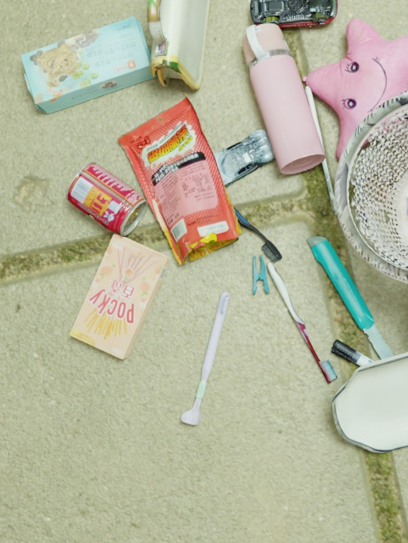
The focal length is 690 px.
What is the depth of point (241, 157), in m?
0.947
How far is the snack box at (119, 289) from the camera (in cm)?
96.7
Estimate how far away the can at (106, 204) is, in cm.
95.3
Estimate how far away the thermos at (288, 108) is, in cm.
93.0
